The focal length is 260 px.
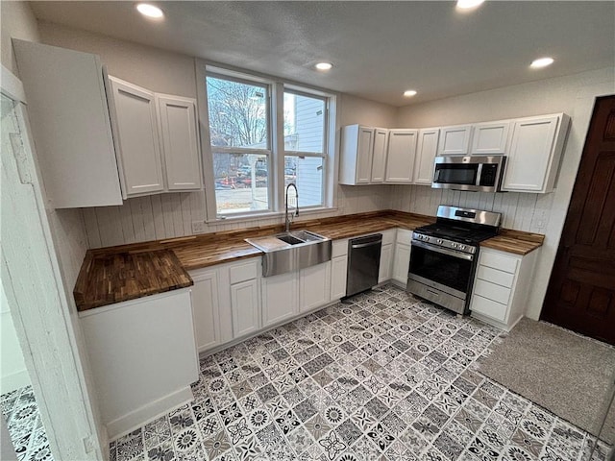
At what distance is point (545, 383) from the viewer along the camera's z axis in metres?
2.15

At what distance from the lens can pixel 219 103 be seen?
2.67 m

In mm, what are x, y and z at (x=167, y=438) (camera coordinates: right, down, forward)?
(-897, 1335, 1689)

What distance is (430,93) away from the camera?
337 centimetres

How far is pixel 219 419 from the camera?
182cm

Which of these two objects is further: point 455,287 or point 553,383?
point 455,287

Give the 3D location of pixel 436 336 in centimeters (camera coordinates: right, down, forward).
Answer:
(134, 110, 273)

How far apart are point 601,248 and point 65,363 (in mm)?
4323

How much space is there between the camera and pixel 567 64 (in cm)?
237

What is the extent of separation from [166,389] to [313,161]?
9.40ft

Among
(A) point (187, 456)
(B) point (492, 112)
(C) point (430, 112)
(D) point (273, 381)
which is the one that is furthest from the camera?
(C) point (430, 112)

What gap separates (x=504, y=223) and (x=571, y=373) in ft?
5.27

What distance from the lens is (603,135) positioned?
8.21ft

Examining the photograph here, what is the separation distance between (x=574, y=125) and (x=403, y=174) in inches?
68.9

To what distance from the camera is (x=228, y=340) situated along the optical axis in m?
2.42

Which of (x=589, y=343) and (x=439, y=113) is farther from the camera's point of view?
(x=439, y=113)

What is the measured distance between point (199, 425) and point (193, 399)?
0.76 feet

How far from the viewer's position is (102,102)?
1.47m

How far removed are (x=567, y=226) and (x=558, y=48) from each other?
1739mm

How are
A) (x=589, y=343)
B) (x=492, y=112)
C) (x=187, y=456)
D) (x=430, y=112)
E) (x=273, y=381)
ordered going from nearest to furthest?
1. (x=187, y=456)
2. (x=273, y=381)
3. (x=589, y=343)
4. (x=492, y=112)
5. (x=430, y=112)

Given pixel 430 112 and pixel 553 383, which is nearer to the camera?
pixel 553 383

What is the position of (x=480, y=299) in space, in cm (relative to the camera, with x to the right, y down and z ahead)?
(193, 76, 293)

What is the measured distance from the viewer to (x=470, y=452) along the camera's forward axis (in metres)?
1.62
